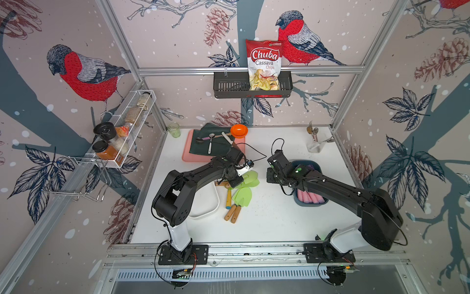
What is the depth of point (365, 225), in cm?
44.1
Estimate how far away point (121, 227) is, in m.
0.833
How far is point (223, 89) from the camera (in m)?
0.946
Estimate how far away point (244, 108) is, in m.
1.189
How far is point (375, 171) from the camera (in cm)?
90.6
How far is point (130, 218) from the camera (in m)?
0.895
